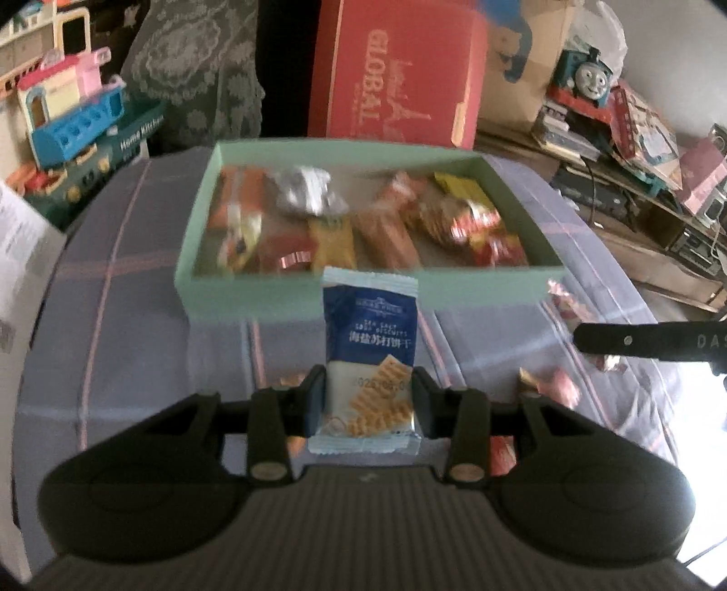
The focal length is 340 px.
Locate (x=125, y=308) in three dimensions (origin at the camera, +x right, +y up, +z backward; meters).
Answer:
(-0.236, -0.017, -0.269)

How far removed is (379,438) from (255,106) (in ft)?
2.974

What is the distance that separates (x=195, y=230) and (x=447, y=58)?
573 millimetres

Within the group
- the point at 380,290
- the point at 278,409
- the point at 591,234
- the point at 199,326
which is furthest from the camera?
the point at 591,234

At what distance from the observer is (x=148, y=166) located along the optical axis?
0.429 meters

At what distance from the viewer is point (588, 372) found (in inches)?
12.12

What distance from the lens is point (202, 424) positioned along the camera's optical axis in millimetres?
73

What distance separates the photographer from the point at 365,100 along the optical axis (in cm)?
57.5

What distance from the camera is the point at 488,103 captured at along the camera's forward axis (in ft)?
2.249

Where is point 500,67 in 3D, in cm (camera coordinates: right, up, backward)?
(30.5, 51.1, -60.5)

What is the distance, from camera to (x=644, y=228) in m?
0.969

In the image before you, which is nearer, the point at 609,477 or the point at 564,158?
the point at 609,477

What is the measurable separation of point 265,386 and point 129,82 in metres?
1.074

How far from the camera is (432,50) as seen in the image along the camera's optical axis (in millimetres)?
529

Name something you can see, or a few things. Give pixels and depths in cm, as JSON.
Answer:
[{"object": "purple plaid cloth", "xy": [136, 273], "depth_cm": 29.8}, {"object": "green box", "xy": [295, 294], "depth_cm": 27.1}, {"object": "red GLOBAL carton", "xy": [400, 68], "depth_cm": 54.7}]

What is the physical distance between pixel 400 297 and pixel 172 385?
0.201 m

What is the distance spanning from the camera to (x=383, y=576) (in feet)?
0.116

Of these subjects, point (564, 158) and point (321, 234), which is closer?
point (321, 234)
